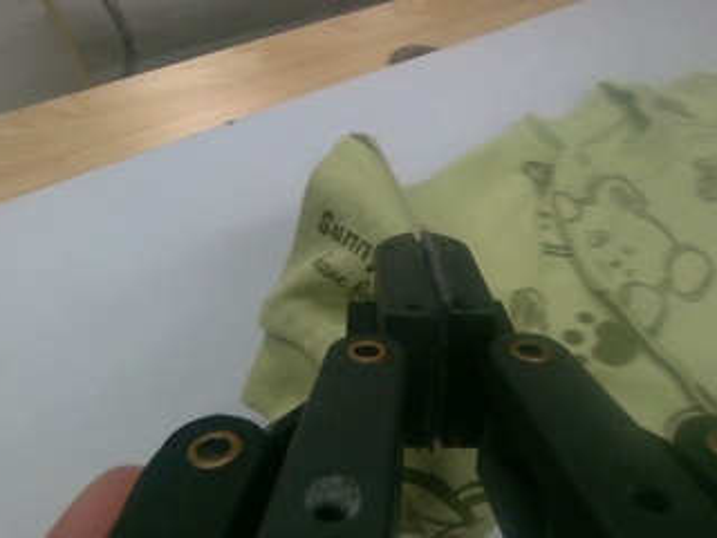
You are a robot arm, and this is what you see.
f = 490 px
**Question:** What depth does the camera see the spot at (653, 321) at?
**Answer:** 7.6 in

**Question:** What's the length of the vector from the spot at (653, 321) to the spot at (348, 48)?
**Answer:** 10.4 in

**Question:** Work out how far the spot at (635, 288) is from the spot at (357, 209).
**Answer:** 5.4 in

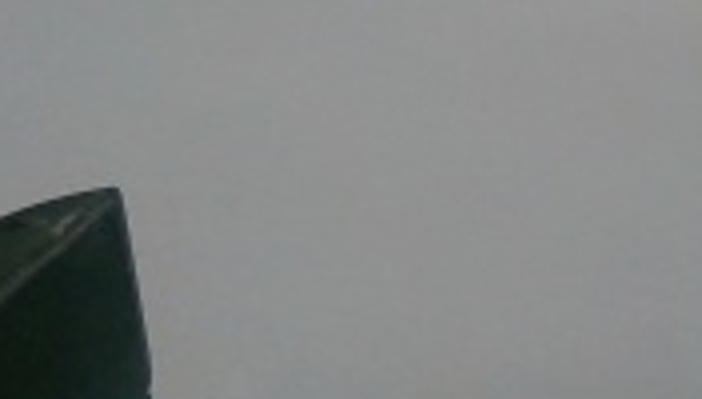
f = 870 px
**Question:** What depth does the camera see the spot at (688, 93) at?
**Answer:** 10.2 in

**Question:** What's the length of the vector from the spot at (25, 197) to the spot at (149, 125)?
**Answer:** 1.8 in

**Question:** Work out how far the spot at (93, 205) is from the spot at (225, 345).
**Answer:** 5.0 in

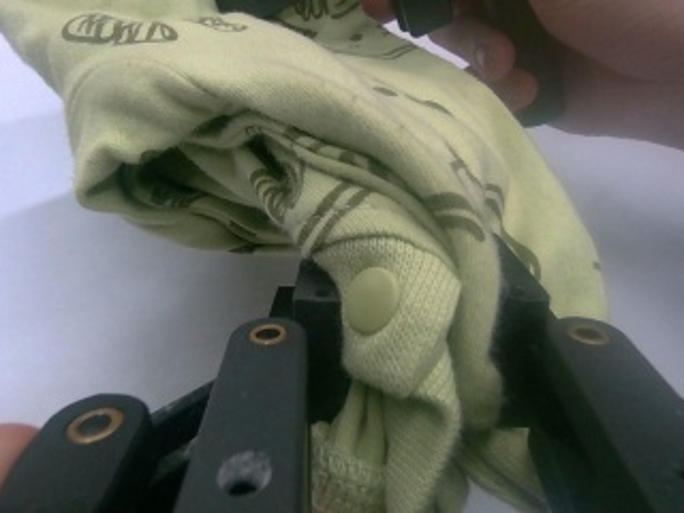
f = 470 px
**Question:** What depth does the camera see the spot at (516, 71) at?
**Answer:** 7.6 in

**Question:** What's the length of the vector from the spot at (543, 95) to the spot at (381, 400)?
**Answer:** 7.0 in

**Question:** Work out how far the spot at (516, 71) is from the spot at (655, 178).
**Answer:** 6.4 in

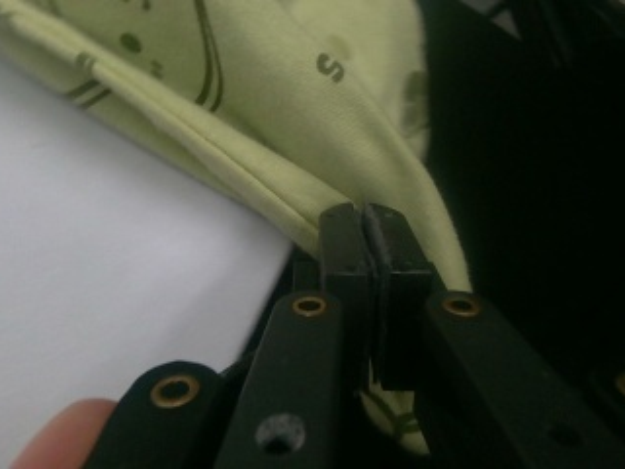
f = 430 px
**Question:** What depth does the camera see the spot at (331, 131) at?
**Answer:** 4.7 in

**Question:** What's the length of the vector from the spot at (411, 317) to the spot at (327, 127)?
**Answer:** 2.3 in

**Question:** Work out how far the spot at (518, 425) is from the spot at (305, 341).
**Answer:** 1.2 in

